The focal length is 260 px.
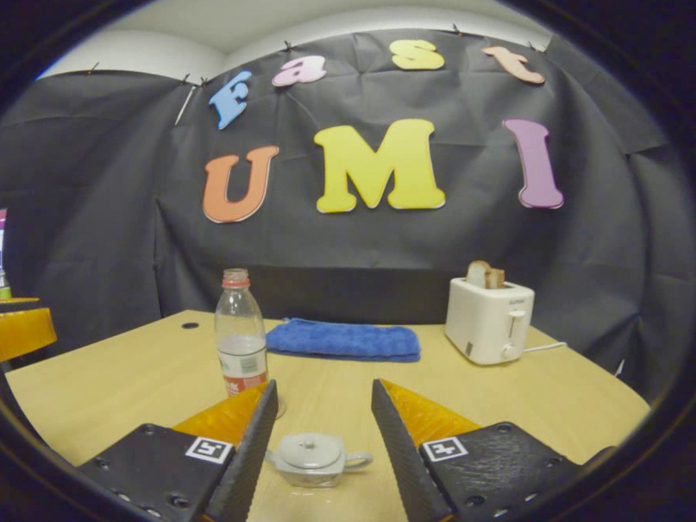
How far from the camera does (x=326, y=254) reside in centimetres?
76.5

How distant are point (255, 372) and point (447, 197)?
646mm

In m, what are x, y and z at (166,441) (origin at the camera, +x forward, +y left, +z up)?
(0.049, 0.060, -0.068)

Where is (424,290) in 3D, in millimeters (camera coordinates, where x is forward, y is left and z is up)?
(704, -219, -87)

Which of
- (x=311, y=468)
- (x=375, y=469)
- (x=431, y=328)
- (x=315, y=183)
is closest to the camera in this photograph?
(x=311, y=468)

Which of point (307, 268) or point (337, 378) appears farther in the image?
point (307, 268)

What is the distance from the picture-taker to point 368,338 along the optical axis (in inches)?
21.77

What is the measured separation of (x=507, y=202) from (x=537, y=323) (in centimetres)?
41.8

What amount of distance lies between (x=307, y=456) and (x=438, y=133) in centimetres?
83.9

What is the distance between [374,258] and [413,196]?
226 millimetres

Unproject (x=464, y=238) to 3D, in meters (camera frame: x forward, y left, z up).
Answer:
(0.649, -0.314, 0.077)

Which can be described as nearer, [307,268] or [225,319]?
[225,319]

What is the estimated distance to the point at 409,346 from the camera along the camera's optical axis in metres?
0.502

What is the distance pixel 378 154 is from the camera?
703 millimetres

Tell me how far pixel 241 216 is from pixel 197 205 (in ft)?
0.691

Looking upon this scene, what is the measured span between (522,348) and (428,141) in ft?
2.105

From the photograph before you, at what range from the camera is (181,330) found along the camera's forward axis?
0.616m

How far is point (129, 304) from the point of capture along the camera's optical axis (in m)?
0.775

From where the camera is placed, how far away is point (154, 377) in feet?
1.096

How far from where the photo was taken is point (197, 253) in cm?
85.3

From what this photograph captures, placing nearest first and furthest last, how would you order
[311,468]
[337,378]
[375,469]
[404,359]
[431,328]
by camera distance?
[311,468] < [375,469] < [337,378] < [404,359] < [431,328]

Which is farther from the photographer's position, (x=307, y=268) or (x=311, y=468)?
(x=307, y=268)

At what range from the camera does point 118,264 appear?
0.756m
